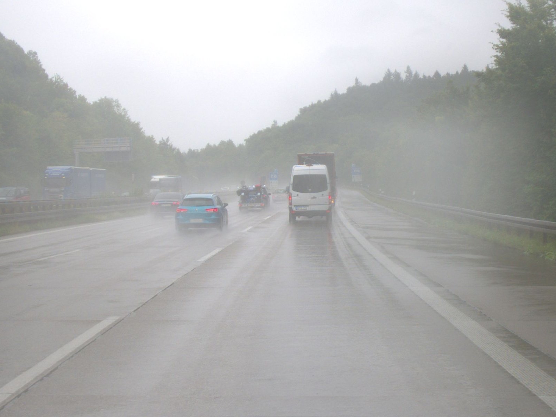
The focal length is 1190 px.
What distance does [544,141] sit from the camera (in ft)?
164

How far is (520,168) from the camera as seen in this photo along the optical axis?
56742 mm

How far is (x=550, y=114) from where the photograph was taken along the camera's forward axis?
5006 cm

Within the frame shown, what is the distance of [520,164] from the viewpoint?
57.7 meters

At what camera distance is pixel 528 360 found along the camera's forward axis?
10.3 m

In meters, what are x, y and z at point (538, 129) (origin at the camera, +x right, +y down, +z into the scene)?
(10.94, -3.28, 49.94)

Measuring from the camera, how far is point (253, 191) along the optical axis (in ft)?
262

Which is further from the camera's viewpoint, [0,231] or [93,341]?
[0,231]

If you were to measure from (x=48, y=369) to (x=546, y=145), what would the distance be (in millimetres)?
42421

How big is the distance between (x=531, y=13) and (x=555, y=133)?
529 cm

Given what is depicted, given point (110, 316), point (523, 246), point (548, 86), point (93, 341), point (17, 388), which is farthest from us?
point (548, 86)

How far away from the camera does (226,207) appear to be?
4280cm

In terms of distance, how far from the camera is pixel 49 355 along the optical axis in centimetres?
1047

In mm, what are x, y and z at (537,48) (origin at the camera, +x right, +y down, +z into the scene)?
(10132, -6234, 46490)

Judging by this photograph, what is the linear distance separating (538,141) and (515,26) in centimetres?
504

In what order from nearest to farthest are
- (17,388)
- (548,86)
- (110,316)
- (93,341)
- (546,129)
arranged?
1. (17,388)
2. (93,341)
3. (110,316)
4. (548,86)
5. (546,129)

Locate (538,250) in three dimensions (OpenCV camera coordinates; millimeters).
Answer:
(6208, 998, 28394)

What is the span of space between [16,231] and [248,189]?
38.3 m

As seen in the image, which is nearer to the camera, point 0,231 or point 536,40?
point 0,231

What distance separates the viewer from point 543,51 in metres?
46.5

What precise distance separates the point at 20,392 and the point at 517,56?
131 ft

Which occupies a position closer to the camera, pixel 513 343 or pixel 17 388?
pixel 17 388

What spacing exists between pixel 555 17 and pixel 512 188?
11.5m
